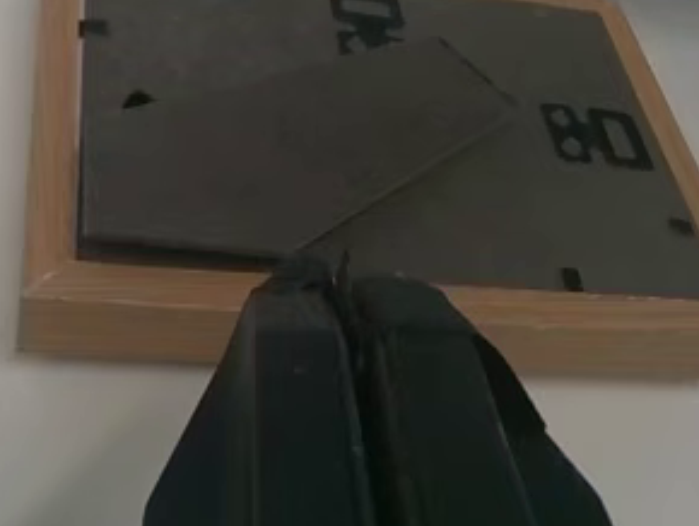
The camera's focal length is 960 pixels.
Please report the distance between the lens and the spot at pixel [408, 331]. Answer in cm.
About 7.7 cm
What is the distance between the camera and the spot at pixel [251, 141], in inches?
About 7.3 in
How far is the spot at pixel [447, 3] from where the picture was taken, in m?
About 0.242 m
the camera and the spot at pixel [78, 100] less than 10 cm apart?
No
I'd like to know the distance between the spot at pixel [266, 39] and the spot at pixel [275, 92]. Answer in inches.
About 0.8 in
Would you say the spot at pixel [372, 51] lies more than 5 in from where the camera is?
Yes
